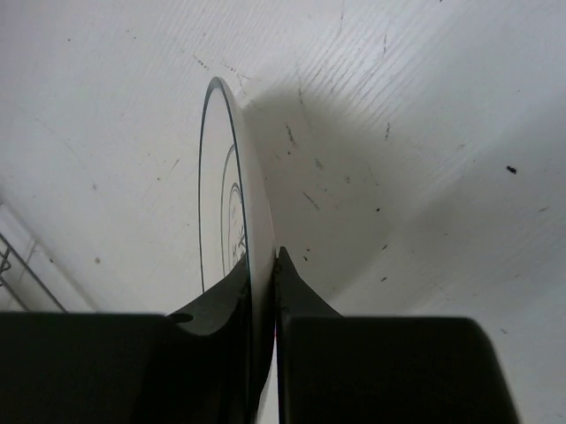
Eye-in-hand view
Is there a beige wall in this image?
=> No
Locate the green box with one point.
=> Not in the image
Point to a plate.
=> (223,202)
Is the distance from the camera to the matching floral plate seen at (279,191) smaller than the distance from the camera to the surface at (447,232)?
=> Not in the image
